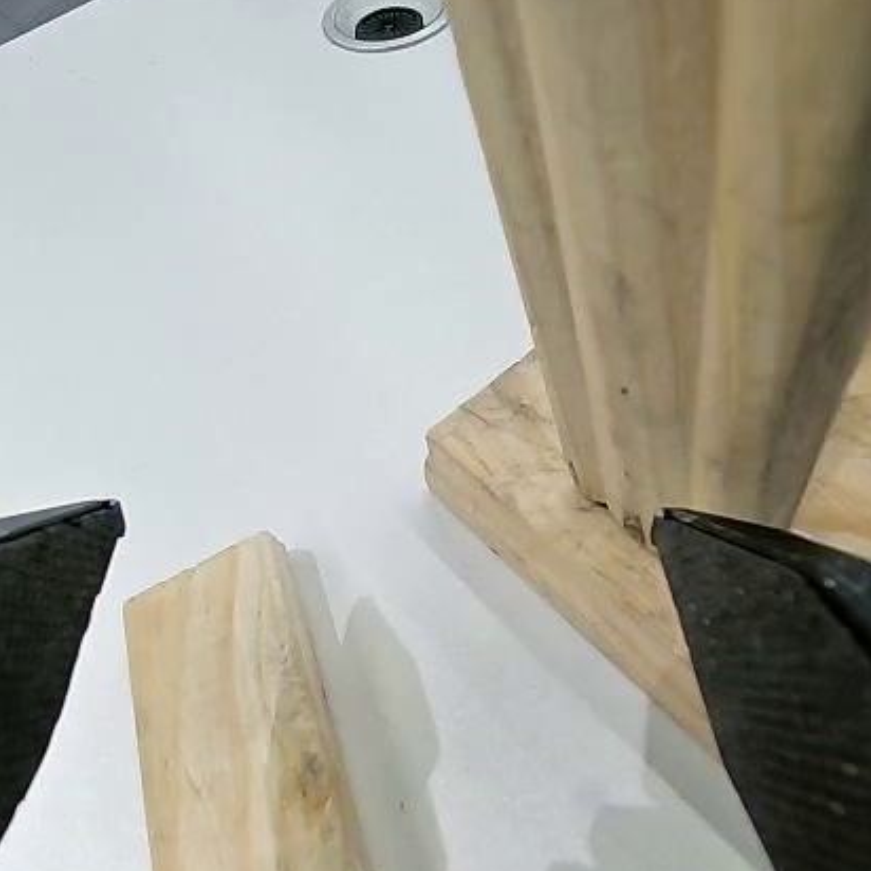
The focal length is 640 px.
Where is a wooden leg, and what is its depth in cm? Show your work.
Location: (258, 861)
Opposite edges: (145, 792), (334, 747)
Apparent size = sqrt((334 - 145)**2 + (792 - 747)**2) = 194 px
Physical size ~ 3.9 cm
Depth = focal length * physical size / apparent size = 640 * 3.9 / 194 = 12.9 cm
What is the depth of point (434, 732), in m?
0.146
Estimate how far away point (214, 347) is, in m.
0.214
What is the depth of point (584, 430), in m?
0.121
